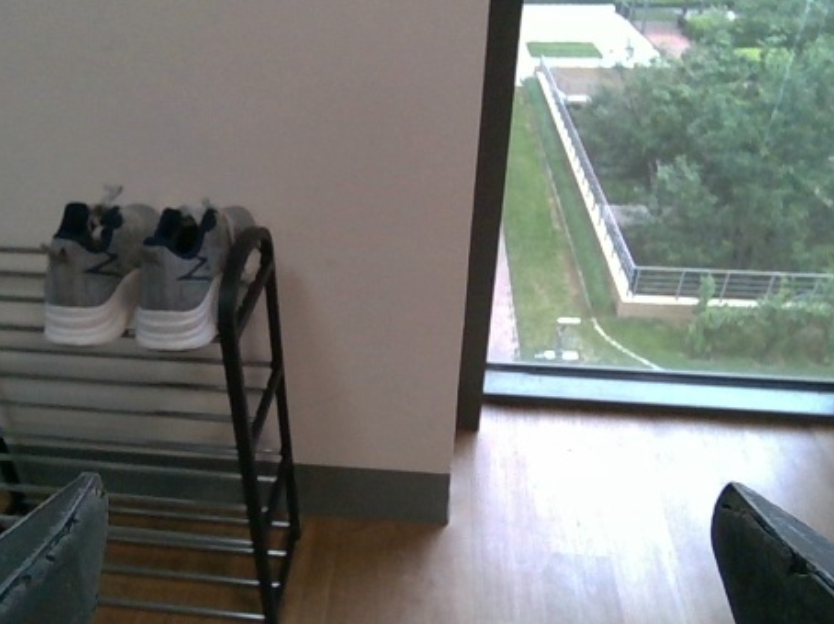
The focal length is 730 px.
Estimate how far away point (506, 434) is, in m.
1.312
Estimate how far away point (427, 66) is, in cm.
70.7
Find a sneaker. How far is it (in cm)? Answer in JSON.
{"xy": [96, 250], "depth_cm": 71.7}
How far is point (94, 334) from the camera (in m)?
0.744
